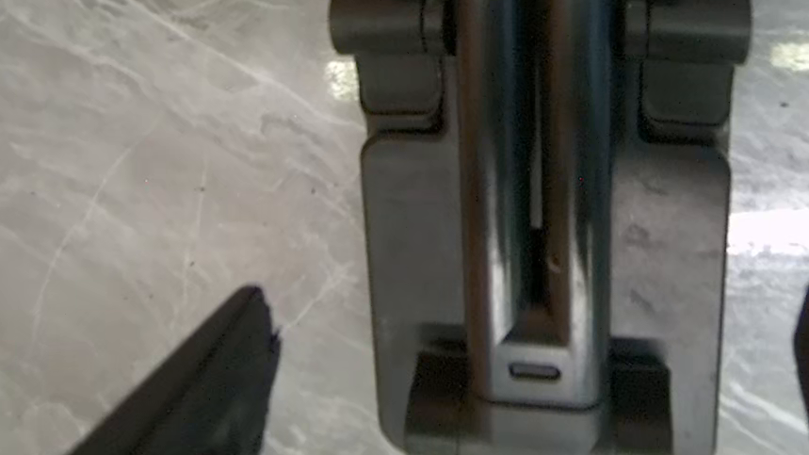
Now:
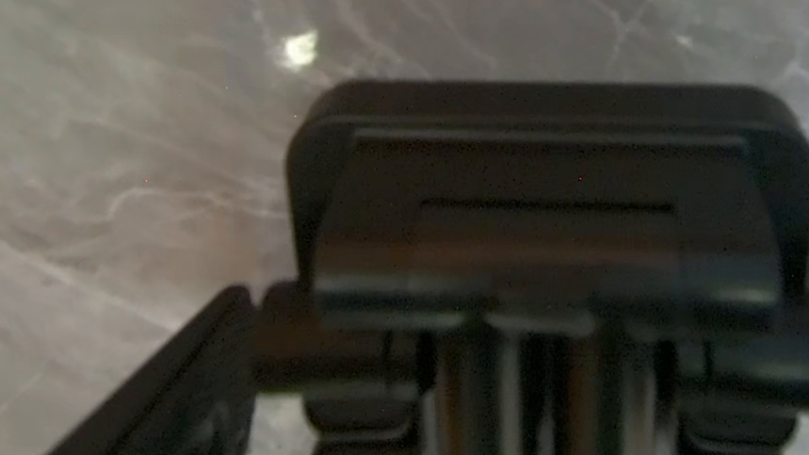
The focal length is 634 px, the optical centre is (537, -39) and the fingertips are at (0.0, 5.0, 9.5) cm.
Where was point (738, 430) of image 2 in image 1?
[683, 115]
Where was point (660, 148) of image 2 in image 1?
out of view
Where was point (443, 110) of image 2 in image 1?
out of view
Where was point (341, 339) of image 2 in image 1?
[390, 11]
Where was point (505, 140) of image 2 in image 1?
out of view
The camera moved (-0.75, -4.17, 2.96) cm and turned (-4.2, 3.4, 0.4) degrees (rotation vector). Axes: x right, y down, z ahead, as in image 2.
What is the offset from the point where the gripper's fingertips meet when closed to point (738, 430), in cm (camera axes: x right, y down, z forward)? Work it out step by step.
Same point in image 1: (683, 115)
Lens distortion: small
Corrected for the turn = (683, 115) rotated by (4.2, -3.4, -0.4) degrees = (643, 64)
Parallax in y = 64 - 430 = -366 px
Pixels from centre = 64 - (-39) = 103 px
Depth = (focal length * move down - pixels from centre * move ahead) / parallax = (634 * (-4.17) - 103 * 2.96) / (-366) = (-2643.78 - 304.88) / (-366) = -2948.66 / (-366) = 8.1 cm
Right of the camera ~ 2.6 cm
Down from the camera ~ 5.6 cm
From the fingertips = (right, down, depth) - fingertips = (2.6, 5.6, 8.1) - (0.0, 5.0, 9.5) = (2.6, 0.6, -1.4) cm
Between the fingers? maybe
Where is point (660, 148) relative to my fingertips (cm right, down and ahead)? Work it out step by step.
Same point in image 1: out of view, so can't triangulate
Depth by eye ~ 7.8 cm
Right of the camera = (x - centre x) * depth / focal length = (660 - 537) * 7.8 / 634 = 1.5 cm
Down from the camera = (y - centre y) * depth / focal length = (148 - (-39)) * 7.8 / 634 = 2.3 cm
From the fingertips = (right, down, depth) - fingertips = (1.5, 2.3, 7.8) - (0.0, 5.0, 9.5) = (1.5, -2.7, -1.7) cm
Between the fingers? no
